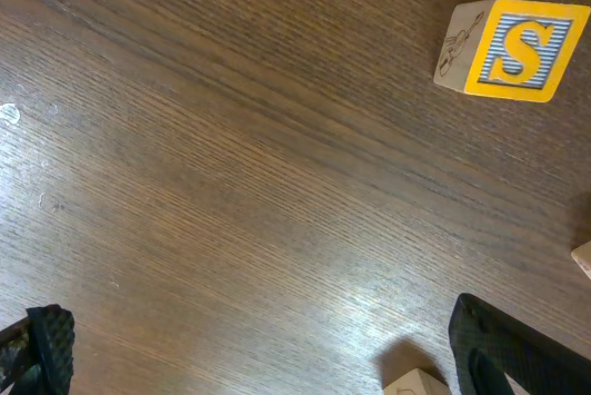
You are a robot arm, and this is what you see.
Compared with the fingertips, the block located at 512,38 sits off to the side by 0.087 m right.
In the end effector frame, the vertical misalignment between the approach axis and the block located at 512,38 is 0.067 m up.
Measured along the approach axis, the fingertips are short of the block located at 512,38 by 0.058 m.
